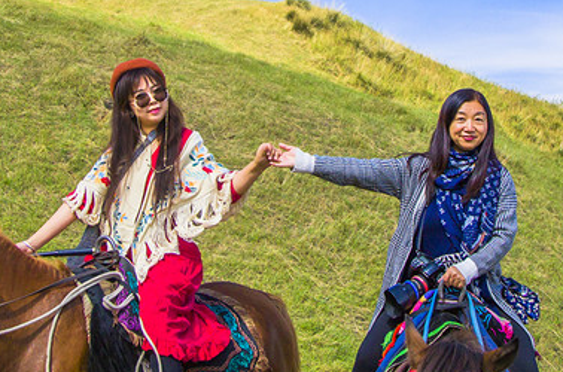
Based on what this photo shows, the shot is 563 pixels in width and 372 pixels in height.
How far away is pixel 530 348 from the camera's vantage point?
4.25m

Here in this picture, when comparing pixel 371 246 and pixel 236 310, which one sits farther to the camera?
pixel 371 246

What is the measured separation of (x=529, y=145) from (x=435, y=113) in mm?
3403

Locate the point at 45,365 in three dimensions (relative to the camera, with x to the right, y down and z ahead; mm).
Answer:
(-1091, 829, 3716)

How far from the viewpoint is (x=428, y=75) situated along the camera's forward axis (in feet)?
79.8

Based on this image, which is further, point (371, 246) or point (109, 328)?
point (371, 246)

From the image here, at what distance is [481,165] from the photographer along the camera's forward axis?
172 inches

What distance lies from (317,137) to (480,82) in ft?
43.0

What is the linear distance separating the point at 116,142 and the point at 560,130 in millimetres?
23115

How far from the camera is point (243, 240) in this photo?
12561mm

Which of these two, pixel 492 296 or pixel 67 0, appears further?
pixel 67 0

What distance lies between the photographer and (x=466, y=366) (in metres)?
3.25

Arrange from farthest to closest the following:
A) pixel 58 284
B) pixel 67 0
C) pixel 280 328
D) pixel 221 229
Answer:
pixel 67 0, pixel 221 229, pixel 280 328, pixel 58 284

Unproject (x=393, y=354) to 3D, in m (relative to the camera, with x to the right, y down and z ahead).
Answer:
(0.58, 0.87, 4.12)

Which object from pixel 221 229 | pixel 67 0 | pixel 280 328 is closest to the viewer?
pixel 280 328

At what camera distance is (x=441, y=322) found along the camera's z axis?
4146 millimetres

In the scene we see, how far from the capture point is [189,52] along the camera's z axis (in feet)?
60.2

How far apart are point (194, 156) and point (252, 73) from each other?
563 inches

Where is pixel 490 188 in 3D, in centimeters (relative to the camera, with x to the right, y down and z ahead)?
(118, 1, 444)

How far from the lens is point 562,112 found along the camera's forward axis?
26753 mm

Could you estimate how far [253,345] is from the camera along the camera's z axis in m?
4.47

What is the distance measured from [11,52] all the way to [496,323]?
13728mm

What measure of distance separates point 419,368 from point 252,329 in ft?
4.72
